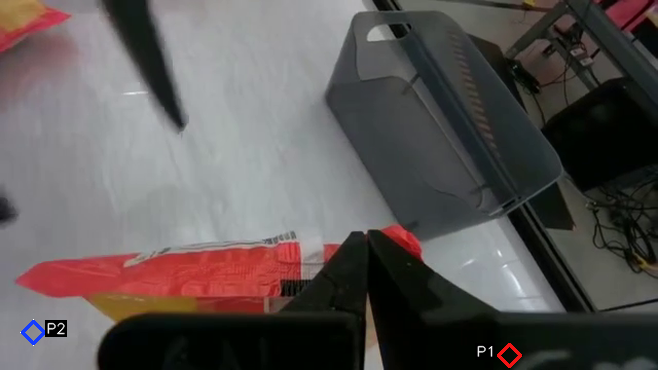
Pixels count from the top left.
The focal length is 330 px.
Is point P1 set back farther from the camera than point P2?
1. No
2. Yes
1
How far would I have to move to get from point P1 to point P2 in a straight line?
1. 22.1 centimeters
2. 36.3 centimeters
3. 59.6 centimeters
1
